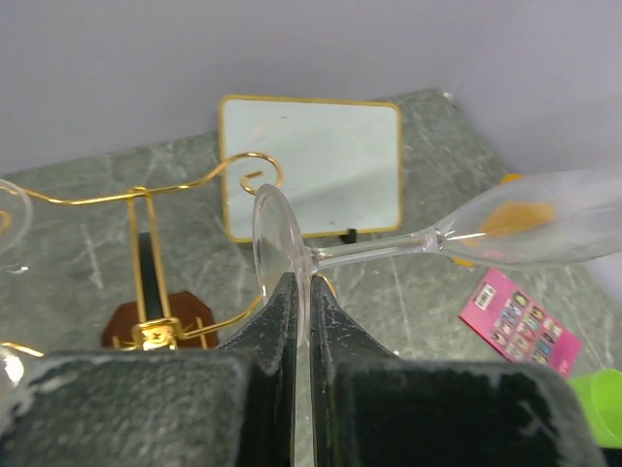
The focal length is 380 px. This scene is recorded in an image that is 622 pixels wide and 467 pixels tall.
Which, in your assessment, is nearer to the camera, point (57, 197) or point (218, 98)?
point (57, 197)

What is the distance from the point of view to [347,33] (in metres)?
0.638

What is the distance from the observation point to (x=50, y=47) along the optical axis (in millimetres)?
439

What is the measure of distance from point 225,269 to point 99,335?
183 mm

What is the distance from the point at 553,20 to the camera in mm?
719

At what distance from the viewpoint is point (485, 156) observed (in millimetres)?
852

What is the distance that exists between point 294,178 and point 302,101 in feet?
0.382

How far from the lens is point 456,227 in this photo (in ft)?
0.619

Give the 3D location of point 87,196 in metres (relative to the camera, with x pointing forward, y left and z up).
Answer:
(0.564, 0.332, 0.060)

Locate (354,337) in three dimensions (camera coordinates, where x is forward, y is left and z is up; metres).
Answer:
(0.087, -0.010, -0.023)

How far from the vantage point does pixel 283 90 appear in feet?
2.257

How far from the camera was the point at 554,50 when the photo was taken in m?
0.732

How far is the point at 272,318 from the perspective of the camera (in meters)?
0.100

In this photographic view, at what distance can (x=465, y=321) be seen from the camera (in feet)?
2.042

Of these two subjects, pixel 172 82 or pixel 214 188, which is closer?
pixel 172 82

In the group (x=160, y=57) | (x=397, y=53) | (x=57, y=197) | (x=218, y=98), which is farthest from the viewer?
(x=397, y=53)

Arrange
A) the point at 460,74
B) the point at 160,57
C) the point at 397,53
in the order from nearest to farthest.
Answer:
the point at 160,57
the point at 397,53
the point at 460,74

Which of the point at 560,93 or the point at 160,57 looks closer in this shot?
the point at 160,57

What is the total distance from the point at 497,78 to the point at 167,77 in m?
0.706

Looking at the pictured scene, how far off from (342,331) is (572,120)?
865 millimetres

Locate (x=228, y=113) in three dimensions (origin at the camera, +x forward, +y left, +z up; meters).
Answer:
(0.539, 0.115, 0.174)

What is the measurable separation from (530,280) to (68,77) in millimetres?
806

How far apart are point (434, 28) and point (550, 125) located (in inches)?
12.41
